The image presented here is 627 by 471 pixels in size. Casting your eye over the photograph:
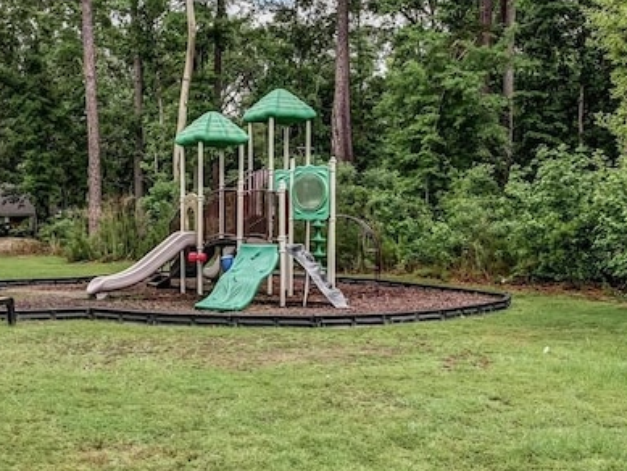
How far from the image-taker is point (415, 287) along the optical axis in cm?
1252

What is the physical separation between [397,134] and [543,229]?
267 inches

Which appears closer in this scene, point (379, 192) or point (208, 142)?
point (208, 142)

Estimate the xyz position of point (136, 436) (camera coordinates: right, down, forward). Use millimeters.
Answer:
(-962, 1089, 4143)

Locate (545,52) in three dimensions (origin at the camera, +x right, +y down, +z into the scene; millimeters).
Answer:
(6592, -5244, 22731)

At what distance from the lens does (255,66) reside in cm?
2931

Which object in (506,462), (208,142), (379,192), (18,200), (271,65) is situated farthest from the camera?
(18,200)

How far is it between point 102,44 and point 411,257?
53.4 ft

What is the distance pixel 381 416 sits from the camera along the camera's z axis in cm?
463

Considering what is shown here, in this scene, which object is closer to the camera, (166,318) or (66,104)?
(166,318)

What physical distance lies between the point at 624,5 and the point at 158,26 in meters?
15.5

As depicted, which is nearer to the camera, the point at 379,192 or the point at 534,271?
the point at 534,271

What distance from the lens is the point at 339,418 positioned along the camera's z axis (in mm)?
4579

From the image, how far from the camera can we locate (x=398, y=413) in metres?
4.72

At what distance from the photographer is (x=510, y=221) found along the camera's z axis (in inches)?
536

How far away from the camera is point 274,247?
10.1 metres

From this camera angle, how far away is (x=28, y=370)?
575cm

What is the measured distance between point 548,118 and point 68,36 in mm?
15767

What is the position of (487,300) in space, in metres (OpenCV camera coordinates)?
(2.25, 0.85, 10.36)

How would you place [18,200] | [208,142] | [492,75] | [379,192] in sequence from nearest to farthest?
1. [208,142]
2. [379,192]
3. [492,75]
4. [18,200]

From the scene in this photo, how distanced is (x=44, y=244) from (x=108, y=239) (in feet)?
22.5

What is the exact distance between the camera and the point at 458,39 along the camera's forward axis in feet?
65.8

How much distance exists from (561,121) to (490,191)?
721cm
